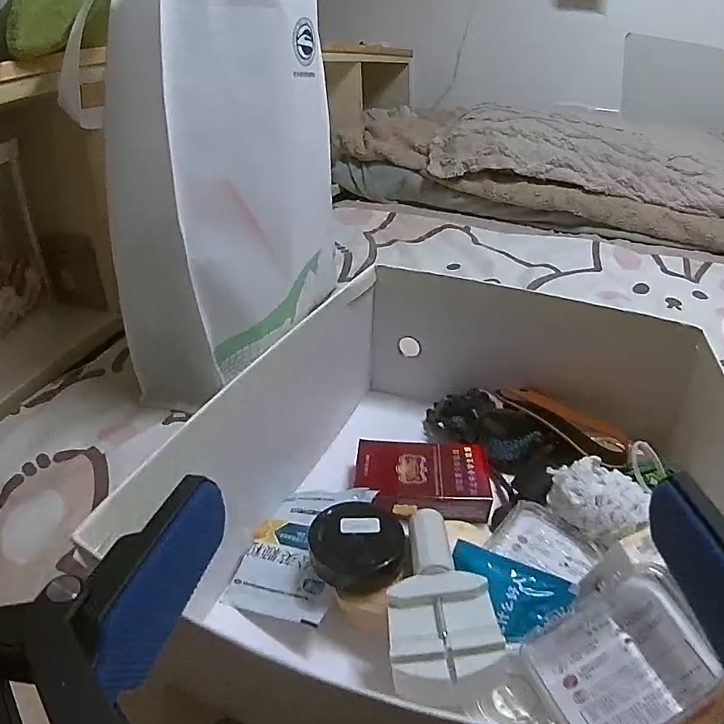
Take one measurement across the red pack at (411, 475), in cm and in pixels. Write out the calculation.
Physical span ≈ 8.8 cm
Opposite edges: (353, 468), (490, 485)
Apparent span = √((490 − 353)² + (485 − 468)²) = 138 px
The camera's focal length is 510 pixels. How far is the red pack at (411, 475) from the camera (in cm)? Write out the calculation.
Depth = focal length × physical span ÷ apparent span = 510 × 8.8 ÷ 138 = 32.5 cm
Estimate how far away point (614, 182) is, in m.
0.849
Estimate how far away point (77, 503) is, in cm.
27.4
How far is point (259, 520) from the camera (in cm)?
27.7
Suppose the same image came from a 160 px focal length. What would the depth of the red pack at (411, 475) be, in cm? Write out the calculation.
Depth = focal length × physical span ÷ apparent span = 160 × 8.8 ÷ 138 = 10.2 cm
